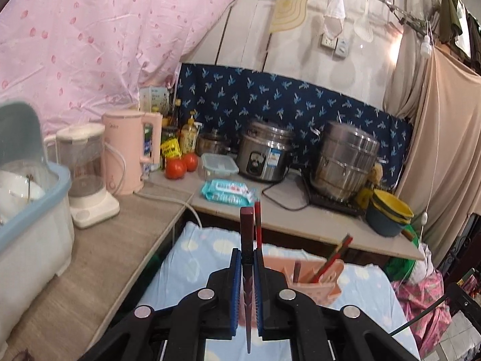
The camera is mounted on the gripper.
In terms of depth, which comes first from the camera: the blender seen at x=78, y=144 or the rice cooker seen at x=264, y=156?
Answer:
blender
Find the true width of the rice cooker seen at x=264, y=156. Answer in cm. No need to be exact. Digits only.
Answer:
24
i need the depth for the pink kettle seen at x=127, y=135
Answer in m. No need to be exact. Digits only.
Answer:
0.48
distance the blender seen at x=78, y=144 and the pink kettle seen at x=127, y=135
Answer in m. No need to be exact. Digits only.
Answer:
0.16
